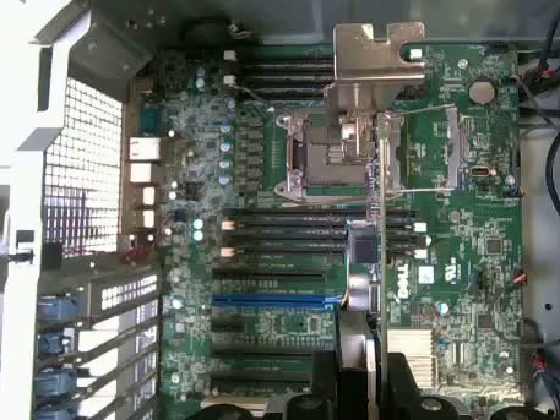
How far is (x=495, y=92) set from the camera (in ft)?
1.176

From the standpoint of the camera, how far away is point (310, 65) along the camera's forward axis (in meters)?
0.386

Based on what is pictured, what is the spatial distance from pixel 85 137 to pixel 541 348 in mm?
362

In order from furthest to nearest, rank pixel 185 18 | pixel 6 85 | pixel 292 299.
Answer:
pixel 6 85, pixel 292 299, pixel 185 18

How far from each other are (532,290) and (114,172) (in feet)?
1.083

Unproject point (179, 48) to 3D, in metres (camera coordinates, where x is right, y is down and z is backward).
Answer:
(-0.083, -0.135, -0.401)

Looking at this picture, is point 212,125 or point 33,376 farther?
point 212,125

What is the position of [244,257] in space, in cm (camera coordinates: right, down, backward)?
(-2.8, 3.8, -39.1)

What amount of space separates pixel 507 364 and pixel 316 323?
0.147 metres

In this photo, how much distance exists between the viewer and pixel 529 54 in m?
0.364

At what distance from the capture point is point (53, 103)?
0.890ft

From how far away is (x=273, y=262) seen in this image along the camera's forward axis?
1.272 ft

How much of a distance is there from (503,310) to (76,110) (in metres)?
0.330

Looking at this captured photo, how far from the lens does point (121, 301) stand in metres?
0.333

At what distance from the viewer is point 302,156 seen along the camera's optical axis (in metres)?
0.384

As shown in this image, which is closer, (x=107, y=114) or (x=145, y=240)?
(x=107, y=114)

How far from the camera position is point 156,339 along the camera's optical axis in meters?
0.397
